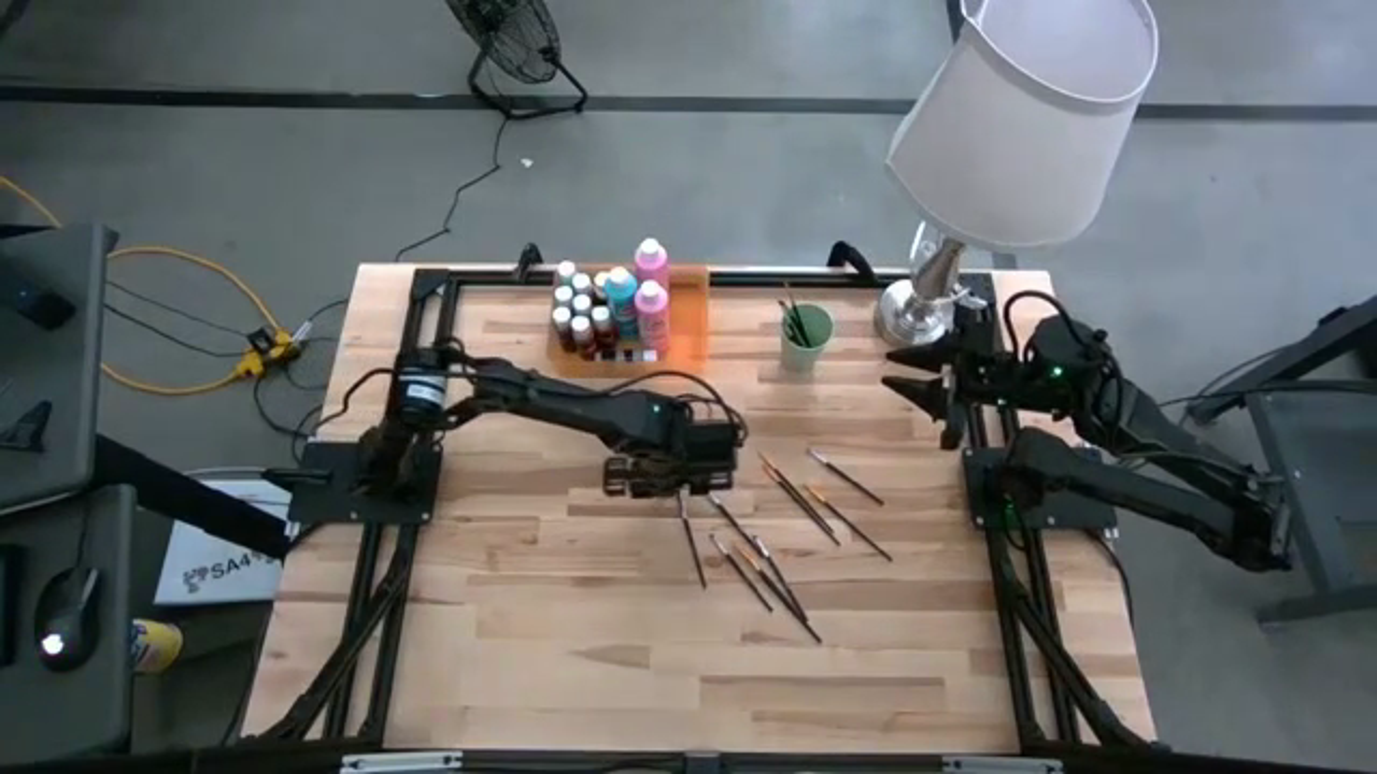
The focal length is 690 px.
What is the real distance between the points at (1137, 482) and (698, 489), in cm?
56.5
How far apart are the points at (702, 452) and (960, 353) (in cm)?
33.4
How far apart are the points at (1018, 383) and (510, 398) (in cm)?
56.5
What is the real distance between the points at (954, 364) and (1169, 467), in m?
0.256
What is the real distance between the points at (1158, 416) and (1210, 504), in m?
0.169
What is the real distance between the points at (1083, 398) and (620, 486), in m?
0.580
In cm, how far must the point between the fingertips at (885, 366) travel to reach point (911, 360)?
3.6
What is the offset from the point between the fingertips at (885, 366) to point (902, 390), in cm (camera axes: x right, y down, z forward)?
1.5, 2.9, -2.0
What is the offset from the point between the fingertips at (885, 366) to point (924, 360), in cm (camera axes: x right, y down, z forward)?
4.9, -0.8, 0.3
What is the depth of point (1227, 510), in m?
0.810
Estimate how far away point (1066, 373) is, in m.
0.719
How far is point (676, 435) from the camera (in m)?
0.838
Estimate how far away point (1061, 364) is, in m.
0.709
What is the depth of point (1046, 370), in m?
0.732
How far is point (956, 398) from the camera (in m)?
0.771
